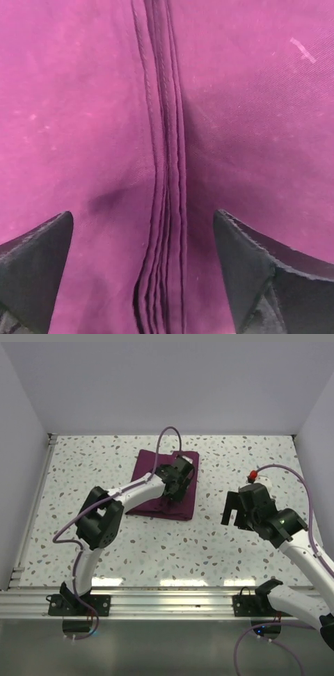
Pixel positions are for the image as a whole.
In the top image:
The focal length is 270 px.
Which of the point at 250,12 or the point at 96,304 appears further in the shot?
the point at 96,304

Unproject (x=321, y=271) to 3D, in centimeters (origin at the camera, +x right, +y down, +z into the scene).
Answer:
(3.8, 2.6, 6.8)

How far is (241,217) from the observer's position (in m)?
0.163

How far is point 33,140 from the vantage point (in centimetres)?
17.8

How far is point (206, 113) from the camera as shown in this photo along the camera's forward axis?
0.156 m

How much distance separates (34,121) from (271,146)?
0.486 ft

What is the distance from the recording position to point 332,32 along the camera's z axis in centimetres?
13.3

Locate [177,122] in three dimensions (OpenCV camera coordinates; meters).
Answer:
(0.006, -0.026, 0.157)

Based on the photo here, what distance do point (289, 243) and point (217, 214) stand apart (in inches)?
2.12

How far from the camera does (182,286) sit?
168 mm

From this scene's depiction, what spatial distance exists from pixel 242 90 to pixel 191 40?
0.128 ft

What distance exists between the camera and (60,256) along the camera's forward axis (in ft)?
0.410

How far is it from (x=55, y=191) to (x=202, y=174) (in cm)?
10.1

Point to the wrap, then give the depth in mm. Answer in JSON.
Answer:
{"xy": [56, 104], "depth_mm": 169}

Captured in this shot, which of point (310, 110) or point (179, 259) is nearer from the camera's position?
point (310, 110)

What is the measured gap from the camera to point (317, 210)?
0.153 meters

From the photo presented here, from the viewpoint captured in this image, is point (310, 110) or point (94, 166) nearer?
point (310, 110)

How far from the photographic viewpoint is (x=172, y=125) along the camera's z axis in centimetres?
15.6
